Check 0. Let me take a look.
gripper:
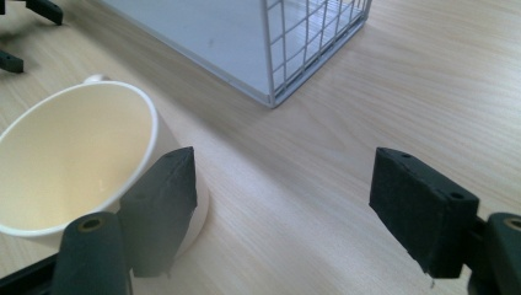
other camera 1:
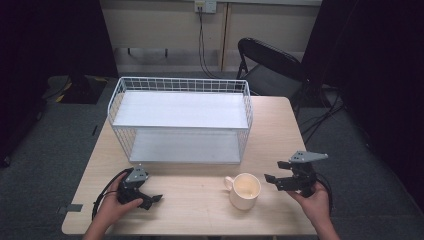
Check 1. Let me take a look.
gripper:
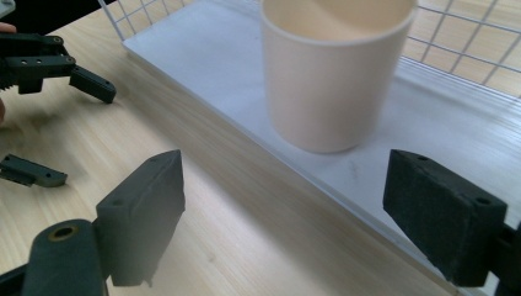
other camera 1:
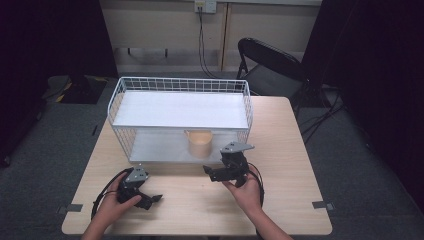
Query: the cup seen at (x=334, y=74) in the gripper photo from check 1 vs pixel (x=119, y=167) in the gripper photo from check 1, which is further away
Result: Pixel (x=119, y=167) in the gripper photo from check 1 is the farther one.
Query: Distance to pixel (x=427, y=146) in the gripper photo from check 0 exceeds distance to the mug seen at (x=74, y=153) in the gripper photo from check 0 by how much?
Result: Close to 4.5 cm.
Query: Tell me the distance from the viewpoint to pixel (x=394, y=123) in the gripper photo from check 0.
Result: Roughly 21.6 cm from the viewpoint.
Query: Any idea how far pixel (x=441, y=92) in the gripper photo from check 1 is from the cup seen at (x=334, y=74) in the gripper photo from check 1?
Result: That's roughly 13.7 cm.
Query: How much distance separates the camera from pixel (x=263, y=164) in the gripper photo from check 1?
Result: It's roughly 21.1 cm from the lens.
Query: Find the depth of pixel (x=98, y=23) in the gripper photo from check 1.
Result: Maybe 37.5 cm.
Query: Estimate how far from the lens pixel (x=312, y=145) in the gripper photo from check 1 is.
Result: I'd estimate 18.5 cm.
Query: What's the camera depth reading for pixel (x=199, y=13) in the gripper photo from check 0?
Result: It's 30.9 cm away.
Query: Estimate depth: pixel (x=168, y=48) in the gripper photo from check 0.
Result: Roughly 30.4 cm from the viewpoint.
